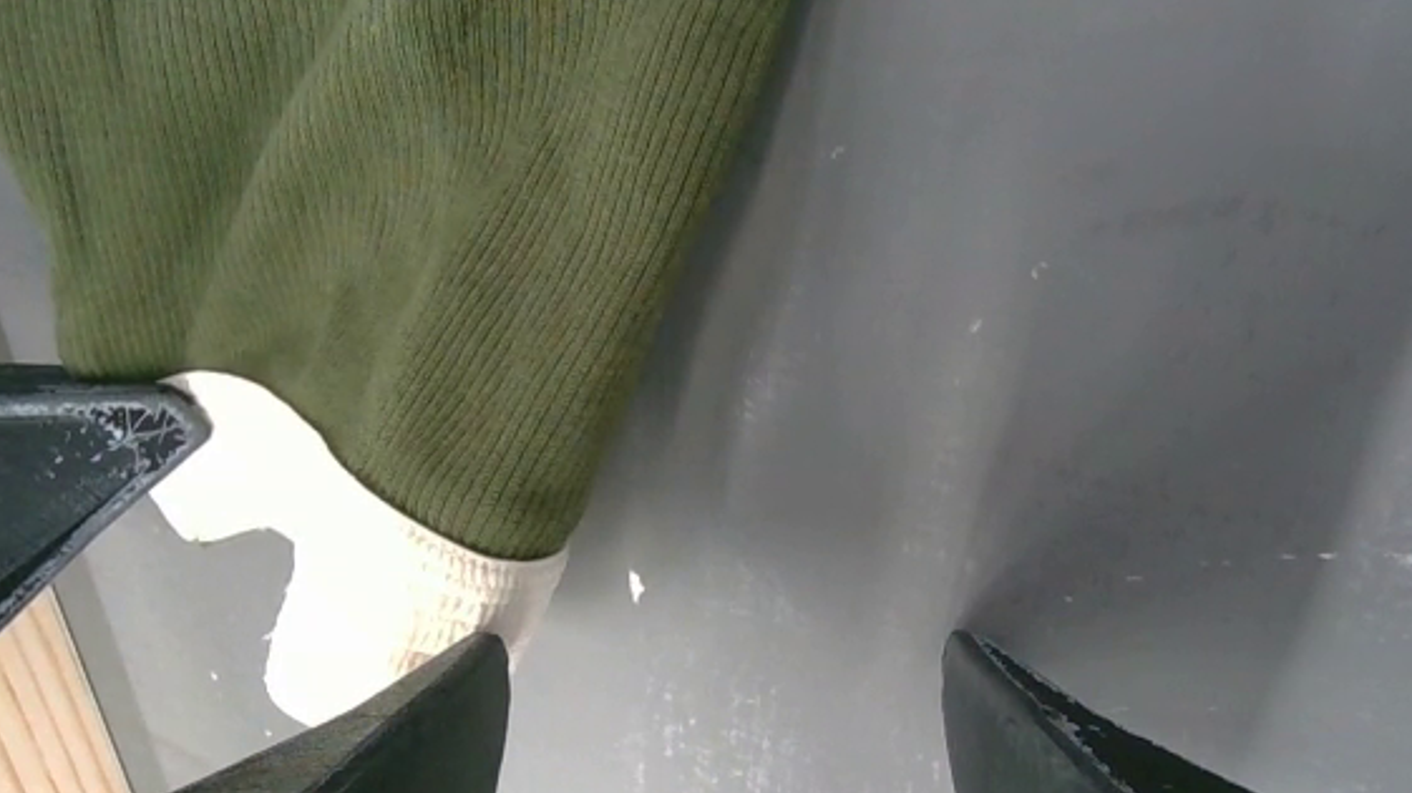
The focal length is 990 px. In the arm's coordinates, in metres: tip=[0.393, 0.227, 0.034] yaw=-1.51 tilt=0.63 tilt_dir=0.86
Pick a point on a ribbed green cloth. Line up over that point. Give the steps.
Ribbed green cloth: pixel (366, 159)
Where the gripper would land: (776, 600)
Gap right in the image ≈ -0.059 m
Gap up in the image ≈ 0.068 m
Image right, in the arm's axes = (cos(yaw), sin(yaw)) = (cos(-1.51), sin(-1.51)) = (0.061, -0.998)
Image up, in the arm's axes = (-sin(yaw), cos(yaw)) = (0.998, 0.061)
Move = gap right * image right + gap up * image up = -0.059 * (0.061, -0.998) + 0.068 * (0.998, 0.061) = (0.064, 0.063) m
Goal = tip + move = (0.393, 0.227) + (0.064, 0.063) = (0.457, 0.290) m
Length of the move = sqrt(0.064^2 + 0.063^2) = 0.090 m
Lined up already (within 0.02 m)? 0.090 >= 0.02, so no
